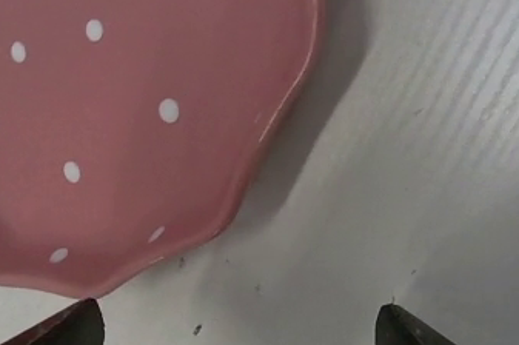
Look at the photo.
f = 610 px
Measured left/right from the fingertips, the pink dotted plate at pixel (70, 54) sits 5 centimeters left.
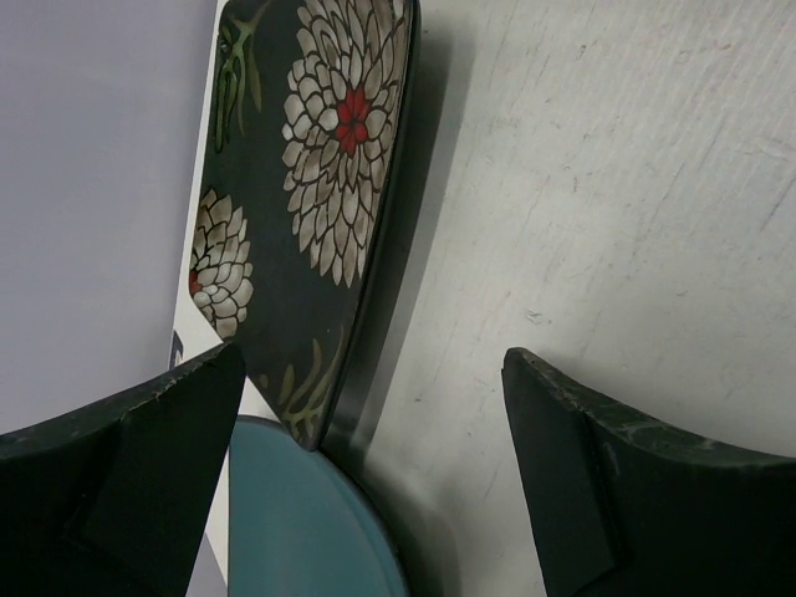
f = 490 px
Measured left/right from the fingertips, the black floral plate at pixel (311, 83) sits 3 centimeters left.
